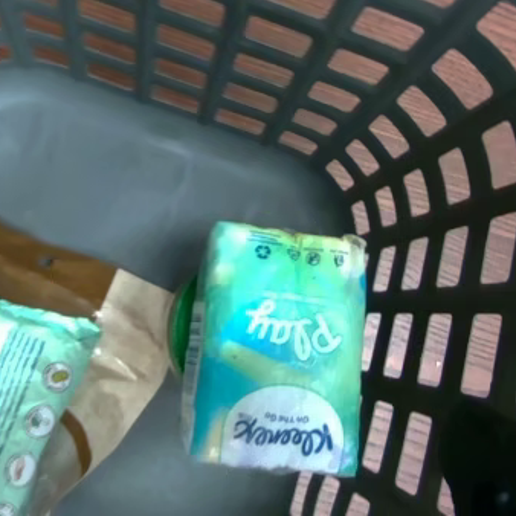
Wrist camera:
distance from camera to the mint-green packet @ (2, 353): 21 cm.
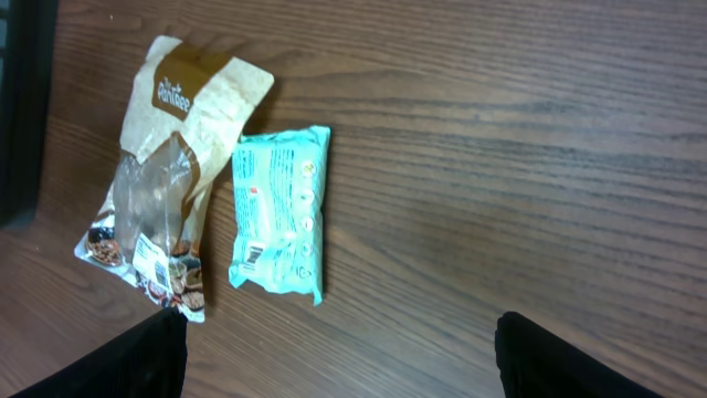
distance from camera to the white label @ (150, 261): 29 cm.
